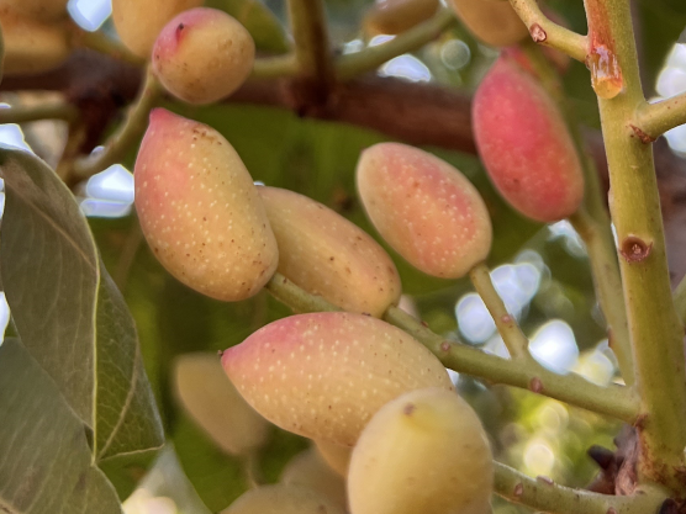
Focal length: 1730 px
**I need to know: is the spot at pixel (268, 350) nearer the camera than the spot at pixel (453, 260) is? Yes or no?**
yes

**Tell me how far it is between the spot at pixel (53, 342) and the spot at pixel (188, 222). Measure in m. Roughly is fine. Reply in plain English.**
That's roughly 0.02 m.

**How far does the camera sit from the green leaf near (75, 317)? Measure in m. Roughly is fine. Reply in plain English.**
0.19 m.

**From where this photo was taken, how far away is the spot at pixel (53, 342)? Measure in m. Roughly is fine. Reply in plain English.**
Estimated at 0.19 m.

